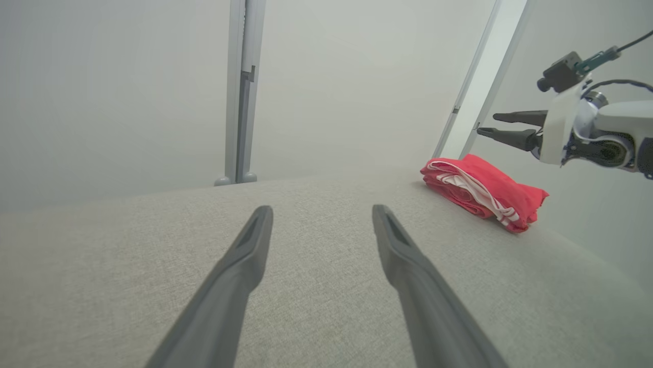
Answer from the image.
Q1. Which is further off, the folded red garment at (479, 186) or pixel (276, 198)?
A: the folded red garment at (479, 186)
B: pixel (276, 198)
A1. A

Q2. Give the 3D distance separating the pale wall at (127, 92) and the grey post at (244, 92).
A: 8.1 centimetres
B: 13.3 centimetres
C: 22.1 centimetres
A2. C

Q3. Check the photo: how much farther is pixel (572, 314) than pixel (411, 252)?
A: 59.6 centimetres
B: 31.2 centimetres
C: 16.3 centimetres
A3. C

Q4. What's the spatial distance between pixel (572, 314) and the folded red garment at (479, 186)?
A: 13.7 centimetres
B: 19.9 centimetres
A4. B

Q5. Which is the closer of the two, the pale wall at (127, 92) or the grey post at (244, 92)?
A: the pale wall
B: the grey post
A5. A

Q6. What's the distance to pixel (423, 51) from the camera position?
A: 85.1 centimetres
B: 52.7 centimetres
C: 137.3 centimetres
D: 32.7 centimetres
A6. A

Q7. What is the Euclidean distance between pixel (411, 252) and pixel (435, 14)?
A: 19.4 centimetres
B: 58.0 centimetres
C: 100.3 centimetres
D: 33.6 centimetres
A7. C

Q8. Which is the far one, pixel (55, 150) or pixel (435, 14)?
A: pixel (435, 14)
B: pixel (55, 150)
A8. A

